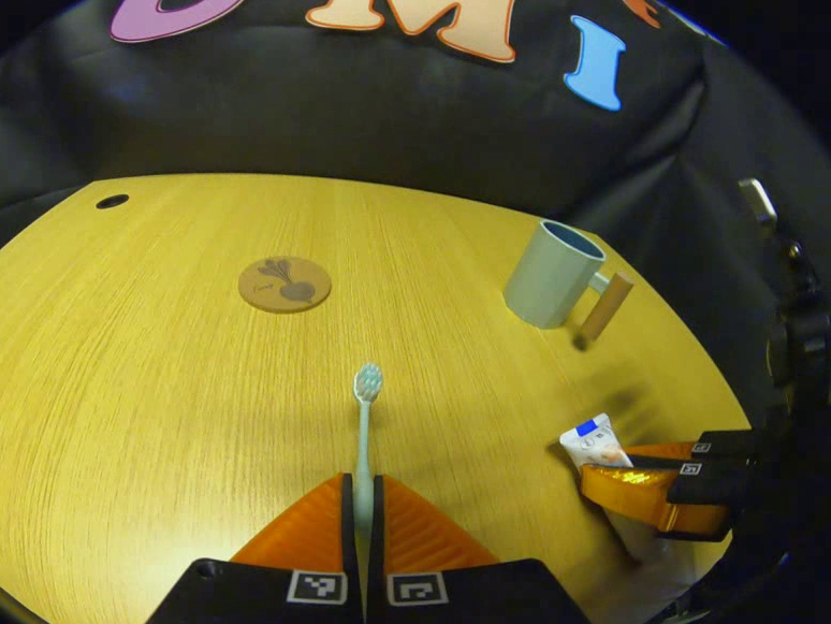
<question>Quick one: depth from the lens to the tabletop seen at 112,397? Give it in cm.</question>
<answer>Roughly 16.7 cm</answer>
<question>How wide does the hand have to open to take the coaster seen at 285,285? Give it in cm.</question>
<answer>Roughly 8.0 cm</answer>
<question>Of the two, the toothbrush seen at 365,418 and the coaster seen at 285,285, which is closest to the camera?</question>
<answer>The toothbrush</answer>
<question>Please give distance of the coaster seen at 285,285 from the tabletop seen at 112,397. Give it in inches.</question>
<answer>Roughly 6.6 in</answer>
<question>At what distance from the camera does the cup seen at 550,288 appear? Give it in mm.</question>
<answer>Roughly 272 mm</answer>
